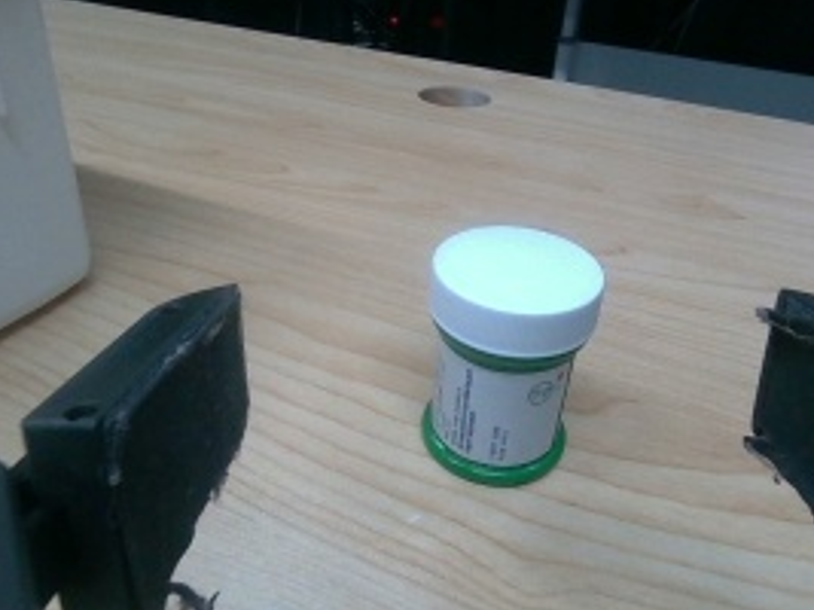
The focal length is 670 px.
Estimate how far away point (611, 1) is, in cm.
160.4
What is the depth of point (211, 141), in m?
0.36
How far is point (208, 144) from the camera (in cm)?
35.2
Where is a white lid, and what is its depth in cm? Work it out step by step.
Location: (519, 282)
Edge pixels: (431, 291), (602, 291)
Span in pixels = 602 - 431 = 171 px
Actual span ≈ 3.9 cm
Distance from the camera = focal length · actual span / span in pixels = 670 · 3.9 / 171 = 15.3 cm
